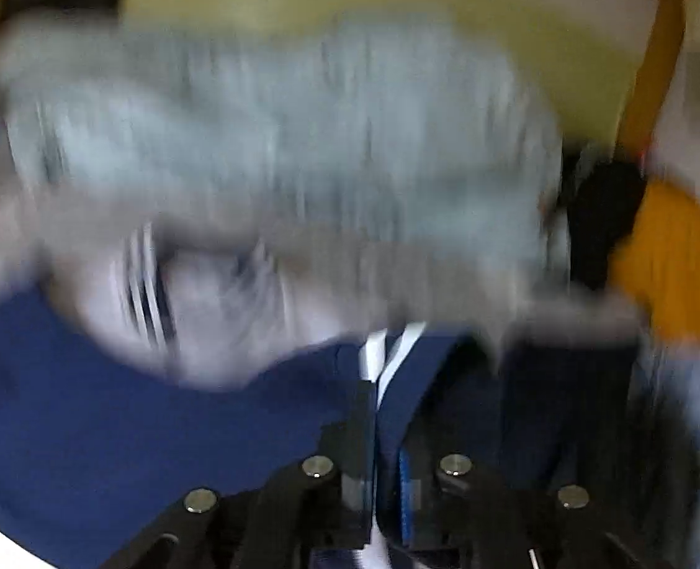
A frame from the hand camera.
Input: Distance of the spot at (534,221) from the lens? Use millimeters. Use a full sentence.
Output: From the viewpoint of this photo, the spot at (534,221) is 547 millimeters away.
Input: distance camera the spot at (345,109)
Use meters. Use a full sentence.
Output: From where the picture was taken, the spot at (345,109) is about 0.559 meters away.
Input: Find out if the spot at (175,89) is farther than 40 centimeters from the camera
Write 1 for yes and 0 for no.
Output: 1
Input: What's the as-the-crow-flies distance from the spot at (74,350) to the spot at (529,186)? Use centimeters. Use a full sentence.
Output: The real-world distance between the spot at (74,350) and the spot at (529,186) is approximately 65.3 centimeters.
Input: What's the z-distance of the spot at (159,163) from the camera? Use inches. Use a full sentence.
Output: From where the picture was taken, the spot at (159,163) is about 20.4 inches away.
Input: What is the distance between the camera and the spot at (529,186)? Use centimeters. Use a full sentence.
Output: In camera coordinates, the spot at (529,186) has a depth of 56.1 centimeters.
